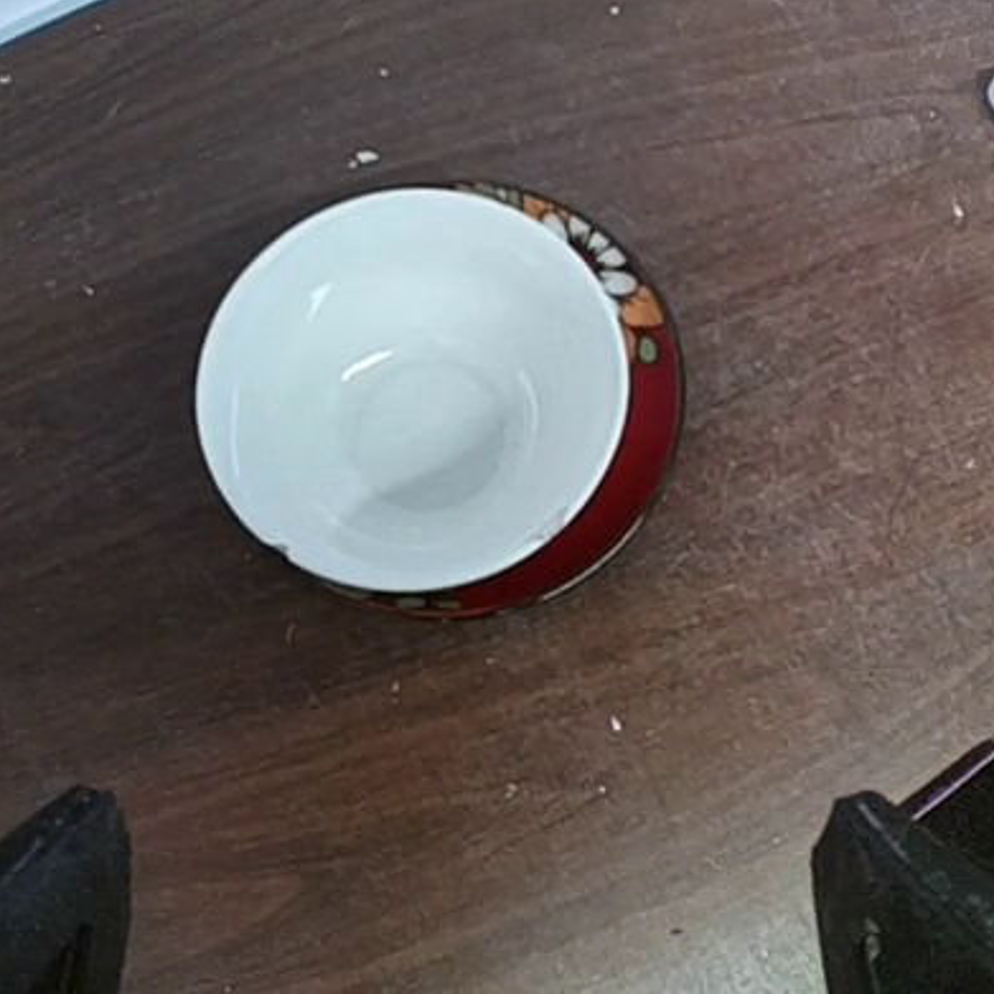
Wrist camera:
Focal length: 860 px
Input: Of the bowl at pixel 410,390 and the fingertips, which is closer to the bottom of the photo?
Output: The fingertips
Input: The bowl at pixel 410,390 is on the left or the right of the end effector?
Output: left
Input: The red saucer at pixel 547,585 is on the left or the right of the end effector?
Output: right
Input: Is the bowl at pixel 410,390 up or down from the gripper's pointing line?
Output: down
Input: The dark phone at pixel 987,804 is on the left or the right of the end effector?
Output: right
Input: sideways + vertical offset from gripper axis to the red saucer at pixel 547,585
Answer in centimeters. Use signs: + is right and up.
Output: (2, -7)
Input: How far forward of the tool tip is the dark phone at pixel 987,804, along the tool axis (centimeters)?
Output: 9
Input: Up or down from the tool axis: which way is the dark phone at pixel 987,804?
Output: down
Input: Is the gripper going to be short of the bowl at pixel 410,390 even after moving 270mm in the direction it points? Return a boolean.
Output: False
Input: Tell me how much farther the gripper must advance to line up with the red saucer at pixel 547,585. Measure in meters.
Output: 0.15
